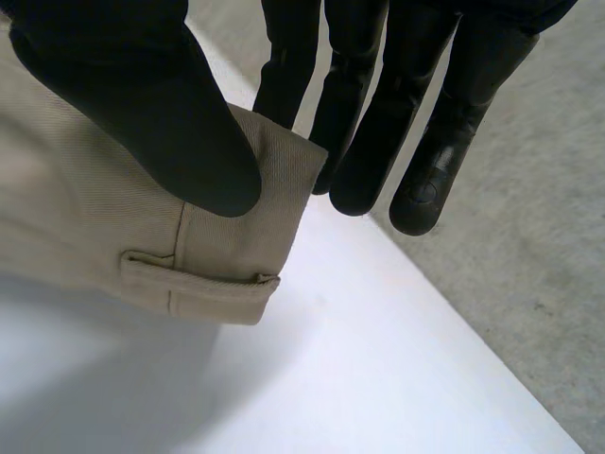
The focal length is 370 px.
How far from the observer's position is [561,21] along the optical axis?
538mm

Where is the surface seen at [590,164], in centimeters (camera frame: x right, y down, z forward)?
(42.7, -8.8, 54.1)

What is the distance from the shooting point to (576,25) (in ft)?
1.74

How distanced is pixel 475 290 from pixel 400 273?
0.15 meters

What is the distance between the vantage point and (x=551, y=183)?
0.57 meters

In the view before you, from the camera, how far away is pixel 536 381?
1.994 feet

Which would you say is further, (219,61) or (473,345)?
(219,61)

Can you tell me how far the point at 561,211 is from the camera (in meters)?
0.56

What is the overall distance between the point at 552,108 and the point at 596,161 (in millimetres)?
99

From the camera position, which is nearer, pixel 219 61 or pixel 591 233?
pixel 591 233

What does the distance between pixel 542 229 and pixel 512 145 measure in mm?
140

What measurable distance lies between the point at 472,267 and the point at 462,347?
5.82 inches

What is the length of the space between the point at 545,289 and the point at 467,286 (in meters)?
0.12

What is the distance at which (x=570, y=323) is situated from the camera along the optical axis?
576 millimetres

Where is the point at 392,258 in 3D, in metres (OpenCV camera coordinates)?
(0.157, 0.058, 0.626)

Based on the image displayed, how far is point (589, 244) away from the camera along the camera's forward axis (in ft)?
1.81

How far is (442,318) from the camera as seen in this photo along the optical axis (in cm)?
58.0

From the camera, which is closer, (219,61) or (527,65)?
(527,65)

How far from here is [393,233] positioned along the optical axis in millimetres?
686

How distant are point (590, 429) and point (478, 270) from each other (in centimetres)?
29.2

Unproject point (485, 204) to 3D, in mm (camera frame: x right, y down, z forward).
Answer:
(308, -32, 613)
